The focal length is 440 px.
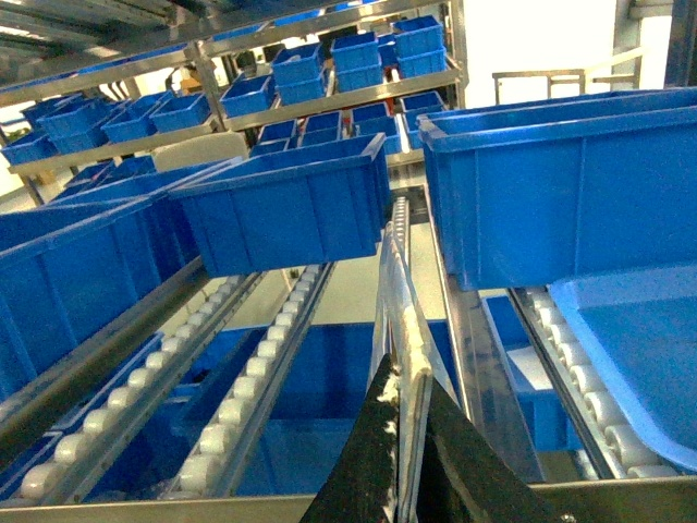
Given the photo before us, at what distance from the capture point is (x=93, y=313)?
23.98 inches

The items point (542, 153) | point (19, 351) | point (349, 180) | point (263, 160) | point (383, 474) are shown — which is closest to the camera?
point (383, 474)

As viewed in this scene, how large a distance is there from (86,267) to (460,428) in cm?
66.3

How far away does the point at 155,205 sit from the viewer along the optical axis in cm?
74.1

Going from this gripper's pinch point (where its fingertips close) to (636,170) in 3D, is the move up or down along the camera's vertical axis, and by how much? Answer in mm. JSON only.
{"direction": "up", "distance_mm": 121}

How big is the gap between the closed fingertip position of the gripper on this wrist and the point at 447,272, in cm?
43.9

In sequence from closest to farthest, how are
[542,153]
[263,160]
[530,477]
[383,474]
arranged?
[383,474], [530,477], [542,153], [263,160]

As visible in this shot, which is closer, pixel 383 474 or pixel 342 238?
pixel 383 474

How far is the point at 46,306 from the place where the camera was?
21.36 inches

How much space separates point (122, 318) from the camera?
63.6cm

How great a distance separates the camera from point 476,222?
45.8 centimetres

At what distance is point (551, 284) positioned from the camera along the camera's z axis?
0.459m

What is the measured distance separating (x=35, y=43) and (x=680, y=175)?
1118 millimetres

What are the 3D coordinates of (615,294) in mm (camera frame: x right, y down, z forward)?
(264, 24, 451)

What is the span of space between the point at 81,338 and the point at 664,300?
0.700 metres

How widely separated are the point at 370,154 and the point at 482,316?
35.6 centimetres

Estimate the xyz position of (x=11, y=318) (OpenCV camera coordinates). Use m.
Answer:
(-0.402, 0.055, 0.500)

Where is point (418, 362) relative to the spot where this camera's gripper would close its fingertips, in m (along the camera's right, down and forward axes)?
(0.002, -0.006, -0.022)

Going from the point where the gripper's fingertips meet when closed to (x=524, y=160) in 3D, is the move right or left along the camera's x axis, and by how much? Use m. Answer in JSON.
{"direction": "right", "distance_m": 0.151}

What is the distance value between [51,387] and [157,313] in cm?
20.9

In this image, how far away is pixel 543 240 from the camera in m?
0.460

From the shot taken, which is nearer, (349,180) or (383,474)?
(383,474)

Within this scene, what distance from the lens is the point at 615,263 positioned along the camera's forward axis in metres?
0.463

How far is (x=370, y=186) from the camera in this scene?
0.721 meters

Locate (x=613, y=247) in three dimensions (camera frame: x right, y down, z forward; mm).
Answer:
(265, -25, 457)

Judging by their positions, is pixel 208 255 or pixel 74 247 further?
pixel 208 255

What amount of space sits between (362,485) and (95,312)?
26.25 inches
